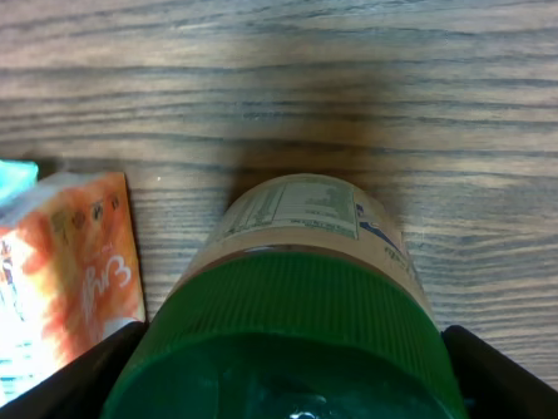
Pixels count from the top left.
- With equal real widths, which would appear wider in the image: the green-lidded jar located at [294, 334] or the small orange packet located at [40, 260]?
(1) the small orange packet (2) the green-lidded jar
- 2
- Turn this picture upside down. Is the small orange packet located at [40, 260] then on the right or left of the green lid located at [294, 295]?
(1) left (2) right
- 2
- Hit the small orange packet located at [40, 260] from its right side, as seen in the image: would it move toward the picture's middle?
(1) yes (2) no
- 2
